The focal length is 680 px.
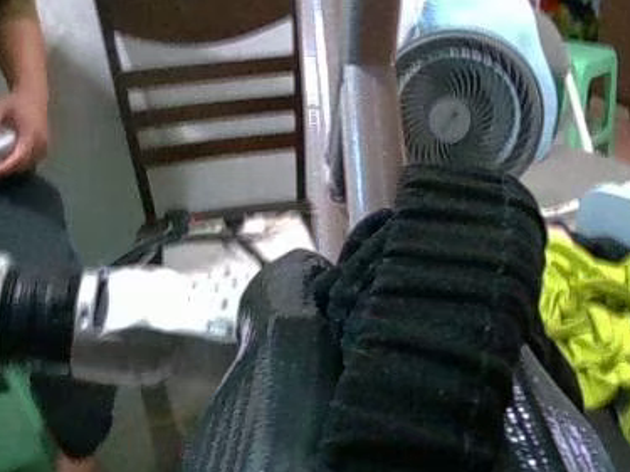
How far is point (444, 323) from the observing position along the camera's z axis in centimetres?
6.4

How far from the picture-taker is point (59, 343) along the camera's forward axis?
354 millimetres

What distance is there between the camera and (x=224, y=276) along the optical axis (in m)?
0.384

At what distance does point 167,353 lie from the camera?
1.185 feet

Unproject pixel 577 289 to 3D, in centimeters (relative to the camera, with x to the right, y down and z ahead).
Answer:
(29.7, 6.1, 76.8)

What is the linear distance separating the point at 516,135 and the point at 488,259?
0.977 meters

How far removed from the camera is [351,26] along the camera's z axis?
0.390ft

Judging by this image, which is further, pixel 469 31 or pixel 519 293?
pixel 469 31

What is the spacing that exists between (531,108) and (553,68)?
0.101 metres

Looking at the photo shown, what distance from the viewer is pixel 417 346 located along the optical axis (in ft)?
0.205

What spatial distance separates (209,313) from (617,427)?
1.635 feet

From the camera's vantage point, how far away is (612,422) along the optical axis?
0.674 meters

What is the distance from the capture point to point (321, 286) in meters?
0.085

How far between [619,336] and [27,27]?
0.971m

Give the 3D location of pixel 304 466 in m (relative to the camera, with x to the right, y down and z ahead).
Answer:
(-0.001, 0.021, 0.061)

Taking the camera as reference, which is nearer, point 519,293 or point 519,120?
point 519,293
